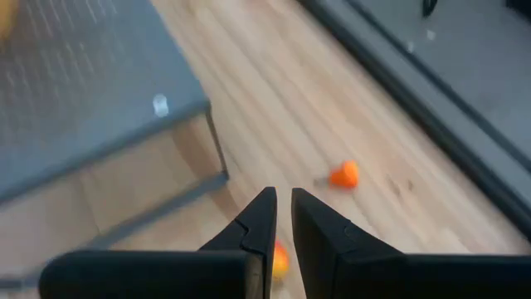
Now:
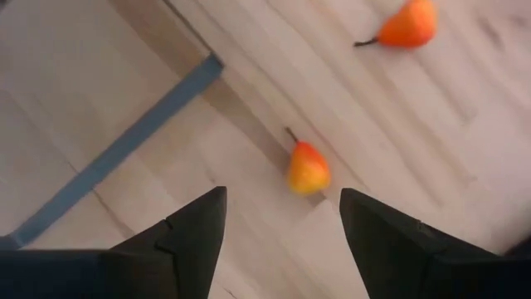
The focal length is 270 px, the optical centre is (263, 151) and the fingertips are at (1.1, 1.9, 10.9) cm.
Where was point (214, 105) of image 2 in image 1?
[217, 204]
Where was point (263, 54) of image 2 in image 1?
[256, 177]
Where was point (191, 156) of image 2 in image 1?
[191, 237]
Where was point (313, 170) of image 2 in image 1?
[277, 256]
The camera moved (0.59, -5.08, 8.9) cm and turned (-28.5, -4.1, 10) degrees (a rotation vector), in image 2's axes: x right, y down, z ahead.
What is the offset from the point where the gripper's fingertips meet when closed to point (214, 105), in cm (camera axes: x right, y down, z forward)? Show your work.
Match in image 1: (217, 204)
Lens distortion: small
Corrected for the turn = (217, 204) rotated by (28.5, 4.1, -10) degrees = (234, 73)
Parallax in y = 73 - 105 = -32 px
Pixels from centre = 73 - 151 = -78 px
Depth = (focal length * move down - pixels from centre * move ahead) / parallax = (270 * (-5.08) - (-78) * 8.9) / (-32) = (-1371.6 - (-694.2)) / (-32) = -677.4 / (-32) = 21.2 cm
Right of the camera = (x - centre x) * depth / focal length = (214 - 263) * 21.2 / 270 = -3.8 cm
Down from the camera = (y - centre y) * depth / focal length = (105 - 151) * 21.2 / 270 = -3.6 cm
From the fingertips = (right, down, depth) - fingertips = (-3.8, -3.6, 21.2) - (1.1, 1.9, 10.9) = (-4.9, -5.5, 10.3) cm
Would closing now pinch that exact spot? no
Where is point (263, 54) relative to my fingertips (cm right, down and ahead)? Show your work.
Match in image 1: (256, 177)
Lens distortion: small
Corrected for the turn = (256, 177) rotated by (28.5, 4.1, -10) degrees = (268, 36)
Parallax in y = 36 - 54 = -18 px
Pixels from centre = 36 - 151 = -115 px
Depth = (focal length * move down - pixels from centre * move ahead) / parallax = (270 * (-5.08) - (-115) * 8.9) / (-18) = (-1371.6 - (-1023.5)) / (-18) = -348.1 / (-18) = 19.3 cm
Right of the camera = (x - centre x) * depth / focal length = (263 - 263) * 19.3 / 270 = 0.0 cm
Down from the camera = (y - centre y) * depth / focal length = (54 - 151) * 19.3 / 270 = -6.9 cm
From the fingertips = (right, down, depth) - fingertips = (0.0, -6.9, 19.3) - (1.1, 1.9, 10.9) = (-1.1, -8.8, 8.4) cm
Would closing now pinch that exact spot? no
